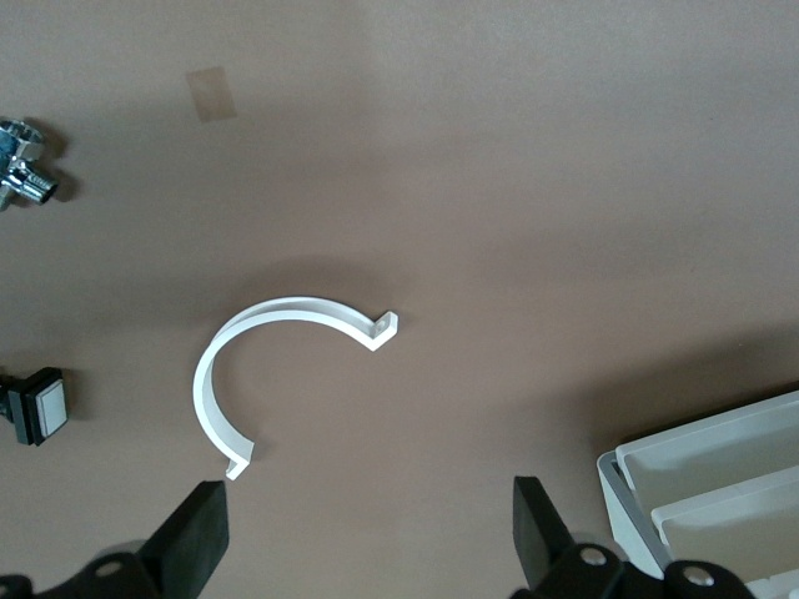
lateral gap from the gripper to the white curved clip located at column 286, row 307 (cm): left 8
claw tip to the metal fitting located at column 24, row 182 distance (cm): 29
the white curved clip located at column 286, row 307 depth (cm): 36
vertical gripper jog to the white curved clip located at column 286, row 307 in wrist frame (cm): up 4
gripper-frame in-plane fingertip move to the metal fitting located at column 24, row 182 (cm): left 22, up 13
